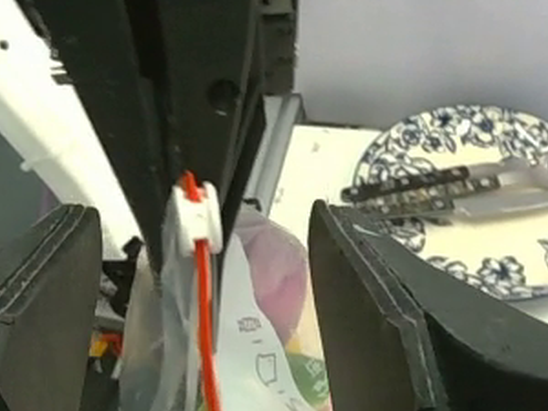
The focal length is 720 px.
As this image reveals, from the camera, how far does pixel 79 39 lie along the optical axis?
154 millimetres

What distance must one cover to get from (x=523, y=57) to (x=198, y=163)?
560mm

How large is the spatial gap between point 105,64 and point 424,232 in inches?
20.06

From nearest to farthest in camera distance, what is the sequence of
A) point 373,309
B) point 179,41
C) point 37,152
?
point 373,309 → point 179,41 → point 37,152

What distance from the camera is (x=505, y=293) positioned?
0.587 m

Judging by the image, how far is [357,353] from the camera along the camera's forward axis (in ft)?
0.365

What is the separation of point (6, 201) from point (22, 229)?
4.7cm

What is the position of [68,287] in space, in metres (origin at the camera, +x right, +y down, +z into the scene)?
(-0.034, 0.014, 0.119)

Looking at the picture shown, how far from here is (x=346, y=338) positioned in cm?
11.9

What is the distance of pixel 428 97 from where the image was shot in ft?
2.406

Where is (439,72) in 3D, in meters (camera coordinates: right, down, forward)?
(0.159, -0.131, 0.705)

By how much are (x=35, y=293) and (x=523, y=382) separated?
0.210ft

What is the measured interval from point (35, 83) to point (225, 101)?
300 mm

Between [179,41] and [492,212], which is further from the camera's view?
[492,212]

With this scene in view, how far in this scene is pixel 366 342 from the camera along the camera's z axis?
0.345 feet

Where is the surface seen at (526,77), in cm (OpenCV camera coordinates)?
(23.5, -12.1, 68.4)

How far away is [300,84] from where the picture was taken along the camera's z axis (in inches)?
30.13

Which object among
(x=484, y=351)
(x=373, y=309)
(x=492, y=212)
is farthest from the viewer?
(x=492, y=212)

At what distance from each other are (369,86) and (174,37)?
1.988 ft

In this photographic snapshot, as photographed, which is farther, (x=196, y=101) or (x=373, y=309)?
(x=196, y=101)

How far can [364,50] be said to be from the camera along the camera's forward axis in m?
0.707

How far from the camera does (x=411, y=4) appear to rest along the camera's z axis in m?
0.650
